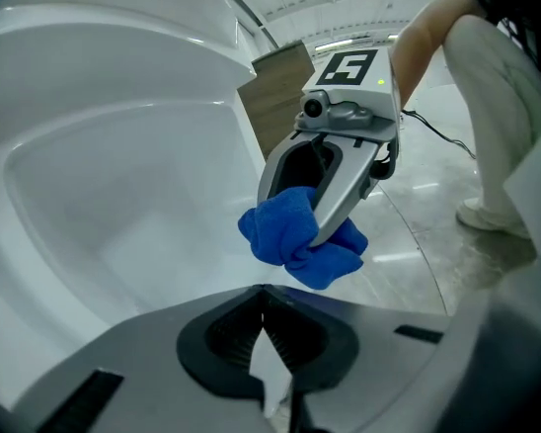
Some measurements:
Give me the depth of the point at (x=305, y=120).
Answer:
~5.3 inches
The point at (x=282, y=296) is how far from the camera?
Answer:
~3.4 inches
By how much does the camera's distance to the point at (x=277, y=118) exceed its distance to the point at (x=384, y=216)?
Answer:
~11.9 inches
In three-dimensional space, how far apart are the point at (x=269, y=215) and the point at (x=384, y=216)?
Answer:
~18.2 inches
